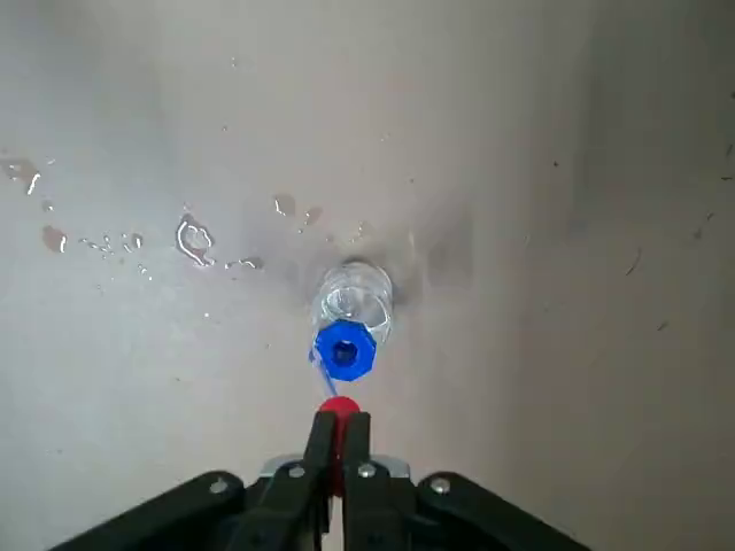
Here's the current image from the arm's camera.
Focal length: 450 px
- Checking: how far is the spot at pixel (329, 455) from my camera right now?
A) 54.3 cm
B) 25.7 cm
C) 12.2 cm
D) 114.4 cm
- C)
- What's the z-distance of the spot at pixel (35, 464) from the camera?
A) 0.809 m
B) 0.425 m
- B)
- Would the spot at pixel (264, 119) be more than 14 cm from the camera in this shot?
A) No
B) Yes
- B)
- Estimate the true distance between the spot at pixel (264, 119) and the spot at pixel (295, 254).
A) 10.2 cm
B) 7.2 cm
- A)
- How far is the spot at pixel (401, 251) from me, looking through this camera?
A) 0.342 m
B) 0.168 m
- A)
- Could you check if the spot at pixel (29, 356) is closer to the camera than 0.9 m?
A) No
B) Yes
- B)
